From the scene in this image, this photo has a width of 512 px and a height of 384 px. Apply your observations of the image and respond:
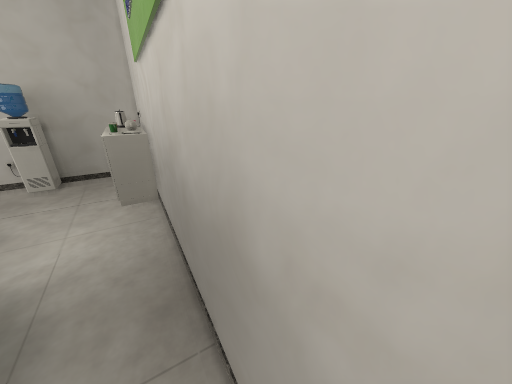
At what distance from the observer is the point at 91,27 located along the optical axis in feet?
9.520

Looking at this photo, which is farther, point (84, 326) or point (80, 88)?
point (80, 88)

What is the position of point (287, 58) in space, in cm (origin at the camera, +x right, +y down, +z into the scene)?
(4.2, -17.8, 27.9)

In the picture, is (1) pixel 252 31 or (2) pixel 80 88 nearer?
(1) pixel 252 31

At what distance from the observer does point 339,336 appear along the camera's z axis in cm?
29.5

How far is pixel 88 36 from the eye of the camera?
9.568 ft

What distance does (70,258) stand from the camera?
1.731 metres

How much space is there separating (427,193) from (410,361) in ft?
0.574

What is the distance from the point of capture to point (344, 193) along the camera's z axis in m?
0.242

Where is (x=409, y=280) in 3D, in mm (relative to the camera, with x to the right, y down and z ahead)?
(144, 83, 197)

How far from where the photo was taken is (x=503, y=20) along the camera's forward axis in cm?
12.3

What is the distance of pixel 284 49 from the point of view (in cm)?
28.1

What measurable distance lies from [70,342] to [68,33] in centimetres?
371.0

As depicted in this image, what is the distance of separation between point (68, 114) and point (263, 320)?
4.049 metres

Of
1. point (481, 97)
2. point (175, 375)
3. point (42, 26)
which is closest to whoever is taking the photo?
point (481, 97)

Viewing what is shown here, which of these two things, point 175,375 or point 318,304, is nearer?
point 318,304

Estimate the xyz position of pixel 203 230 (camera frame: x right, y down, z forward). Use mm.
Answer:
(-228, 167, 910)

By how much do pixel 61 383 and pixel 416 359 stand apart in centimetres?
148.2

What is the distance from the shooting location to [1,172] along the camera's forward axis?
9.637 ft

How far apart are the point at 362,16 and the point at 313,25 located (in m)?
0.063

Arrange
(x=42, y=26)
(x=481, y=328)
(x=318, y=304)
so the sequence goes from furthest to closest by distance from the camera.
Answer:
(x=42, y=26)
(x=318, y=304)
(x=481, y=328)

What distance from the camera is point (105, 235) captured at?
6.670 ft

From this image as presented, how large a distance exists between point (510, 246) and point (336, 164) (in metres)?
0.146
